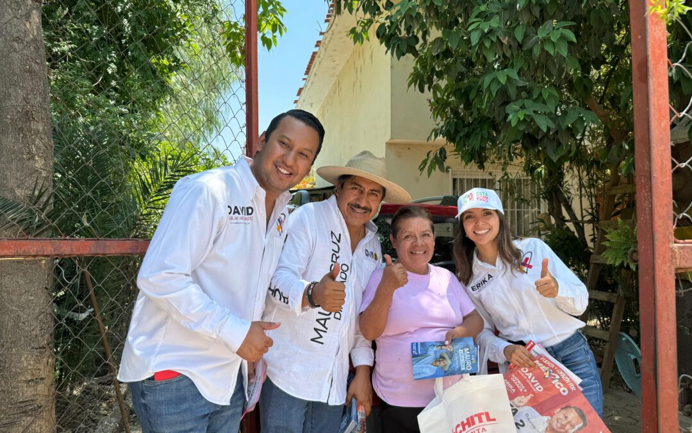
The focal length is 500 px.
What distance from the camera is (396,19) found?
4.54 m

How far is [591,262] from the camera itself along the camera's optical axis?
588 centimetres

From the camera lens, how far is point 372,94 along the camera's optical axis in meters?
10.2

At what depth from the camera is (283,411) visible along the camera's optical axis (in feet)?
7.05

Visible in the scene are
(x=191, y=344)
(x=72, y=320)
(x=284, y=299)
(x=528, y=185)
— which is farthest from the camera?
(x=528, y=185)

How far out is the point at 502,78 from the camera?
3.58 metres

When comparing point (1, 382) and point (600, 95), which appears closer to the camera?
point (1, 382)

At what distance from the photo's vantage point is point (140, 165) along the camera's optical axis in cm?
337

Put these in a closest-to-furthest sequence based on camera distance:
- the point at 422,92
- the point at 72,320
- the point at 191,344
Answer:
the point at 191,344, the point at 72,320, the point at 422,92

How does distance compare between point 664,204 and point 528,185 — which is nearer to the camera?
point 664,204

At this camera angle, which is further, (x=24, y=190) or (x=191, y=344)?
(x=24, y=190)

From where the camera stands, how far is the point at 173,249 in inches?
61.5

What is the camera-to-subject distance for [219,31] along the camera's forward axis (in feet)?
11.8

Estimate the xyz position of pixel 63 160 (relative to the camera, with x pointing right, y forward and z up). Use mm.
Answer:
(-1736, 3082, 343)

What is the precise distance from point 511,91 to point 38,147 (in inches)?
119

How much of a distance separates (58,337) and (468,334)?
8.91ft

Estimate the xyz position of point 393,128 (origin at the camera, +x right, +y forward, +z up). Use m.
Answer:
(0.86, 9.05, 1.59)

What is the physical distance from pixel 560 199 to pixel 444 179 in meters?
2.64

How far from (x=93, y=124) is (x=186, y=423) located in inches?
99.8

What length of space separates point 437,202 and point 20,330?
528cm

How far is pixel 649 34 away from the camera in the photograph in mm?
1827

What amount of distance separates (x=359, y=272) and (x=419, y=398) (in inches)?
26.1

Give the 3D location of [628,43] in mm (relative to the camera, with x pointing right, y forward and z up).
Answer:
(2893, 5125, 1763)
